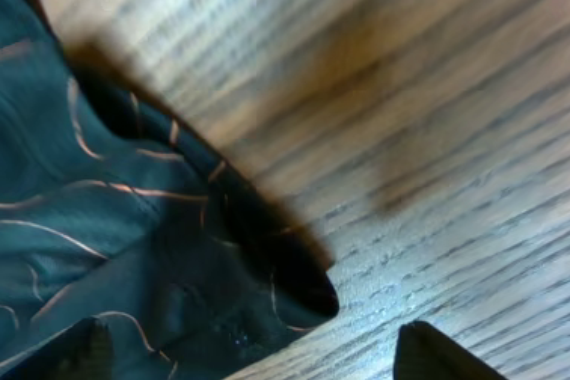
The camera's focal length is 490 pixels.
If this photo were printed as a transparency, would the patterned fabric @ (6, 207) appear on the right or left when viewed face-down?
right
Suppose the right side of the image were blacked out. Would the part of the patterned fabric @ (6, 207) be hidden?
no
